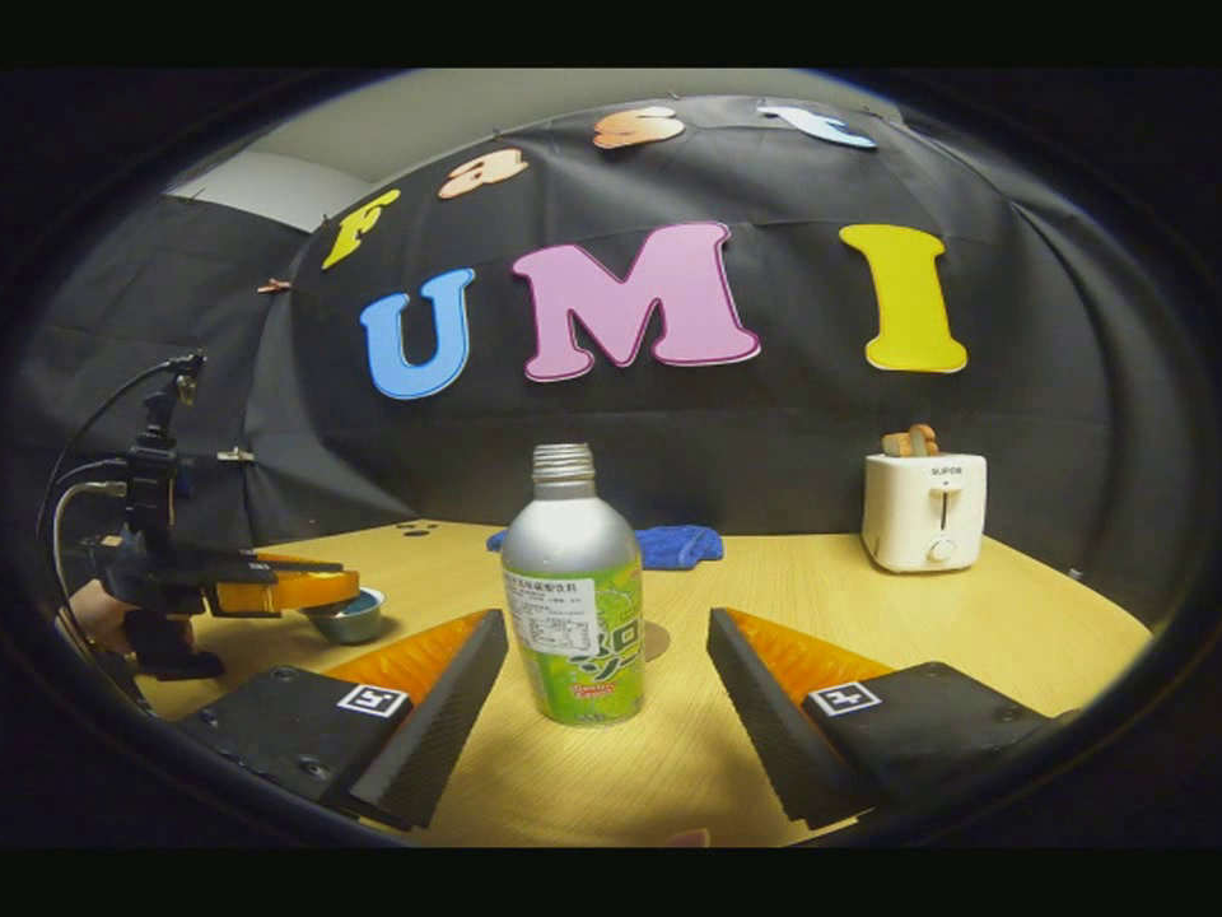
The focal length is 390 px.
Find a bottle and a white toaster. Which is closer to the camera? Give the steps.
Bottle: at (573, 564), depth ≈ 15.3 cm
White toaster: at (924, 492), depth ≈ 28.5 cm
Depths: 15.3 < 28.5
Answer: bottle
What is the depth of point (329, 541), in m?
0.62
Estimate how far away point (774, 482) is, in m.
0.51
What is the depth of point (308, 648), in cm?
22.2
